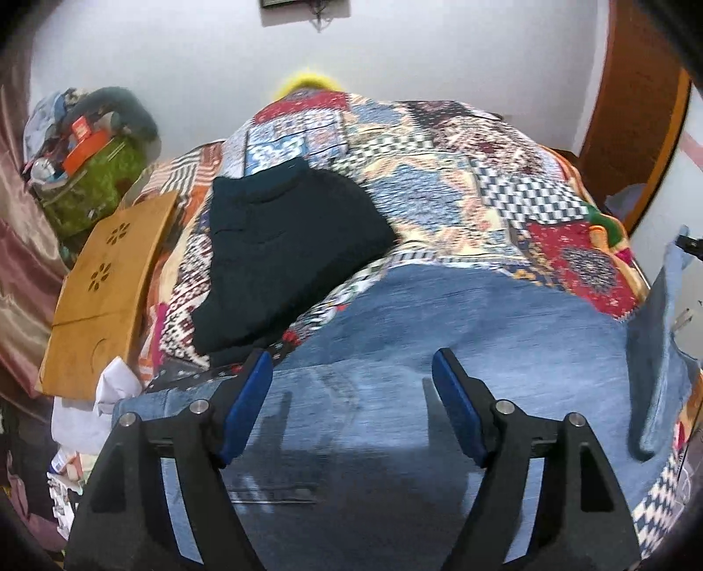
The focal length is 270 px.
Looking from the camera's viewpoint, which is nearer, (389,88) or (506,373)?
(506,373)

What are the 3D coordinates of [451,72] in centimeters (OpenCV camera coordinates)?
(55.8, -118.9, 109.6)

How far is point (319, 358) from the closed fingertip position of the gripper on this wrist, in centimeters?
6.8

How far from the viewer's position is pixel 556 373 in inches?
5.87

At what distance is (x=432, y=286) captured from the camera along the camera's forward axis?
0.626ft

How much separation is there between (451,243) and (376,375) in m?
0.196

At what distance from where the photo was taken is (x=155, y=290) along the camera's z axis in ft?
1.336

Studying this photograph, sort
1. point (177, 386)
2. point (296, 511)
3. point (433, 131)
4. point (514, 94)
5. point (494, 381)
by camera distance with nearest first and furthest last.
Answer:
point (296, 511) → point (494, 381) → point (177, 386) → point (433, 131) → point (514, 94)

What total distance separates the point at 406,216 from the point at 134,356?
462mm

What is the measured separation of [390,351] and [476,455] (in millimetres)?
111

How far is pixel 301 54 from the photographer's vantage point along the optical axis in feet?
3.063

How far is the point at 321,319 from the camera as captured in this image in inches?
9.19

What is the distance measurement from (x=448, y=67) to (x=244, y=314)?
1605mm

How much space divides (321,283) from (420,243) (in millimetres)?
103

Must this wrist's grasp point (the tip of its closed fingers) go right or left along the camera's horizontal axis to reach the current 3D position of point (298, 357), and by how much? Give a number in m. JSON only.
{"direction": "left", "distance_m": 0.042}

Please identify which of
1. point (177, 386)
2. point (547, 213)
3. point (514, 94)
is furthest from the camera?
point (514, 94)

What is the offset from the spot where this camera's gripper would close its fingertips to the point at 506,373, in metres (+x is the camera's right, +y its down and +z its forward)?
(0.103, 0.025, 0.022)

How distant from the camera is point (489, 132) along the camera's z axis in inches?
17.61

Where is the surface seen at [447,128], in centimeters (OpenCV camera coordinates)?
(19.1, -31.5, 46.0)

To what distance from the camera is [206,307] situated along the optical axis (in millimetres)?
295

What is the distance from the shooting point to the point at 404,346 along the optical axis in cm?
17.0

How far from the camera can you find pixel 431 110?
545 millimetres

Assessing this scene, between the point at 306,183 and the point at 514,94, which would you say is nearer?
the point at 306,183

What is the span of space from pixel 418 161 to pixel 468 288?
10.02 inches

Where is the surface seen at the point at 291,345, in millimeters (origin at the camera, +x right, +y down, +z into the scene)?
(-56, 57, 239)

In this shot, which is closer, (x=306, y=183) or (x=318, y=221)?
(x=318, y=221)

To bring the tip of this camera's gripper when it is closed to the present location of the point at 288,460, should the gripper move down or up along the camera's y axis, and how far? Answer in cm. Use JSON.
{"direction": "down", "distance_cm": 5.9}
